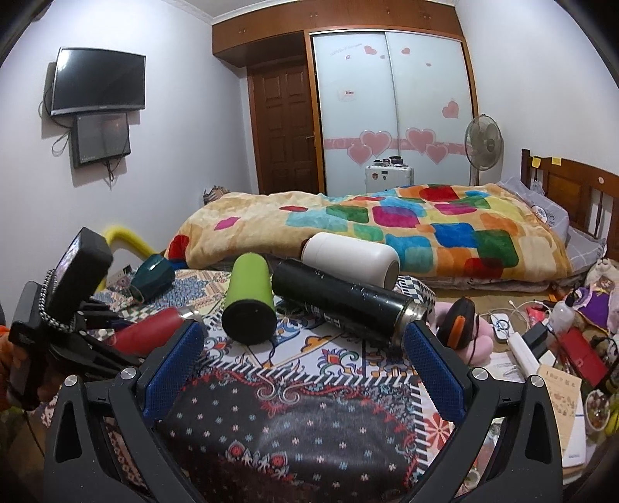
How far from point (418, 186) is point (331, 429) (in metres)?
1.135

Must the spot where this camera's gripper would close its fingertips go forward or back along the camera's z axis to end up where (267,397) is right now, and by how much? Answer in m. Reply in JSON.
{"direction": "forward", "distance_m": 0.070}

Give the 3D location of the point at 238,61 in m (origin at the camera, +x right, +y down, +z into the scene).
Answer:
(-0.767, -2.336, 2.086)

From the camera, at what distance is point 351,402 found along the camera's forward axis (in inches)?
7.44

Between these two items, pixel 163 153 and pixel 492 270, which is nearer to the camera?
pixel 492 270

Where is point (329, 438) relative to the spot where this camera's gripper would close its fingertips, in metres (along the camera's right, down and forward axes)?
(0.021, 0.114, 0.026)

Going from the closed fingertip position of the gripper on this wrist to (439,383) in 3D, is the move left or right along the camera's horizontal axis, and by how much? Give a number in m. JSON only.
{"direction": "right", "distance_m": 0.053}

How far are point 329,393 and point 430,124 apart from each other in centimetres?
227.2

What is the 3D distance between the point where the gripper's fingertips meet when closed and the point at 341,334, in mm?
170

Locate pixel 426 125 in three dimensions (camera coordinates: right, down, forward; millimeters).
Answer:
(1110, -1174, 1696)

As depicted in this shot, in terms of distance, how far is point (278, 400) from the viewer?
19.7cm

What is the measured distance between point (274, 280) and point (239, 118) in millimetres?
2886

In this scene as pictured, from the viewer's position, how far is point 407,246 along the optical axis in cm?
63.2

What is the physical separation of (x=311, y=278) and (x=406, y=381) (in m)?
0.166

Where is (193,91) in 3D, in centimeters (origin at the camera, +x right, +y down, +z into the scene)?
(-100.2, -151.0, 163.0)

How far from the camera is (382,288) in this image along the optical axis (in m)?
0.253

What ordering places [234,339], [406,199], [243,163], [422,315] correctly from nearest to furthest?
[422,315]
[234,339]
[406,199]
[243,163]

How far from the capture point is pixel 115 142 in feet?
3.116

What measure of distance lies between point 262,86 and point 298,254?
109.49 inches

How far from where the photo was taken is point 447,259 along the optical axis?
585mm

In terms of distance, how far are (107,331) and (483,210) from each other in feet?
3.704

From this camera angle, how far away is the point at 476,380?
0.200 ft

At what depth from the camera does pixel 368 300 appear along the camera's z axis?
0.243 m

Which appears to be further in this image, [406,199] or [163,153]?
[163,153]

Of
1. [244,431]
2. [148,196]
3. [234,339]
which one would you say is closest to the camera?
[244,431]

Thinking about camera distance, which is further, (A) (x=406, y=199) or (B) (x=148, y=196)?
(B) (x=148, y=196)

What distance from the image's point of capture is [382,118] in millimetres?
1796
